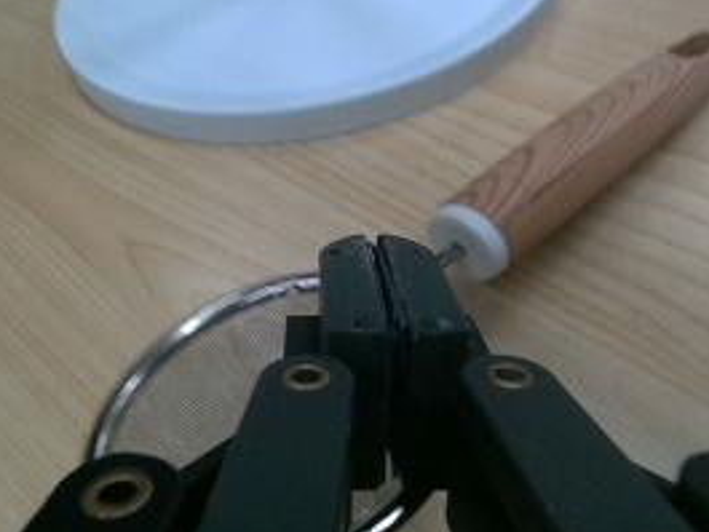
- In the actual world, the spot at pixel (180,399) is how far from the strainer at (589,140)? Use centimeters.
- Straight line: 11.6 centimetres.
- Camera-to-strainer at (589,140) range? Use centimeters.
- Somewhere near 14.3 centimetres.
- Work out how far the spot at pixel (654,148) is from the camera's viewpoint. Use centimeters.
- Roughly 16.5 centimetres.
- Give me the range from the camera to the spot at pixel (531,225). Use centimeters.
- Somewhere near 13.3 centimetres.
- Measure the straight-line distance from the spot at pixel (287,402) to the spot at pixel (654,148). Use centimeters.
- 14.3 centimetres or so.
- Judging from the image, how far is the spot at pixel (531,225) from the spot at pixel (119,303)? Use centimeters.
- Roughly 10.8 centimetres.
